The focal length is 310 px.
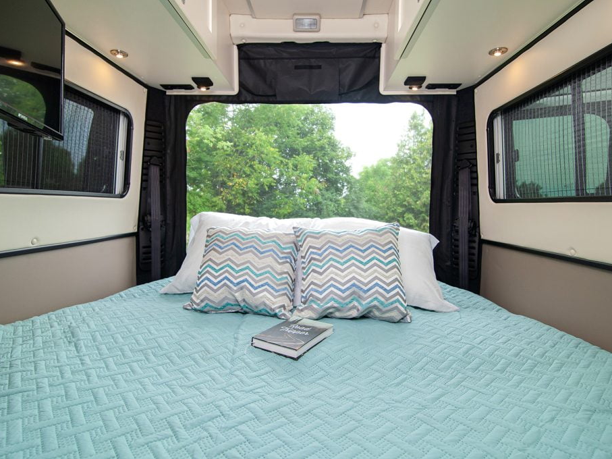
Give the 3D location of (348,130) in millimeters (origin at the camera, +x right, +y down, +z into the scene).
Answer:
(366, -846, 2673)

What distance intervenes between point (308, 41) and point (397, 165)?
121cm

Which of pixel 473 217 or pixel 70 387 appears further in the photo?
pixel 473 217

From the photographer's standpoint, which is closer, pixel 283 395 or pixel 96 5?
pixel 283 395

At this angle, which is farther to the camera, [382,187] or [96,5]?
[382,187]

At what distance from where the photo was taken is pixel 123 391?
0.83m

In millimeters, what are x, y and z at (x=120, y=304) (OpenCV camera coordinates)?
(-927, 373, 1574)

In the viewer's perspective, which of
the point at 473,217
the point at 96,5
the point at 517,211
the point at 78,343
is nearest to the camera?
the point at 78,343

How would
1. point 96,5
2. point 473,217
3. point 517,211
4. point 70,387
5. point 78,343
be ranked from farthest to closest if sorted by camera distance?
point 473,217 → point 517,211 → point 96,5 → point 78,343 → point 70,387

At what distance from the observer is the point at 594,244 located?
1347 millimetres

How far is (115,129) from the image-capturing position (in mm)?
2273

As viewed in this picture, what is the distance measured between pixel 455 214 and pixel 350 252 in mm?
1340

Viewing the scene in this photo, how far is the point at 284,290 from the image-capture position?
1514 mm

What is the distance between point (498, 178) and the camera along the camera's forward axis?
7.06ft

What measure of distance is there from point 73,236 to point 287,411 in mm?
1768

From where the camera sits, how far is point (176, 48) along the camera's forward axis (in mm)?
1864

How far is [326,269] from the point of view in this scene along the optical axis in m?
1.51

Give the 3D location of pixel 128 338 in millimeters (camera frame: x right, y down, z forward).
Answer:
(-660, 406, 1172)

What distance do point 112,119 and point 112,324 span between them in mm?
1616

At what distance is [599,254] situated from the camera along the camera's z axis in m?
1.32

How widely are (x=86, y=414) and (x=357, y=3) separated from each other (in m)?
2.56

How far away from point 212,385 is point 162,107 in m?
2.40

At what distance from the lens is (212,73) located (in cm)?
221
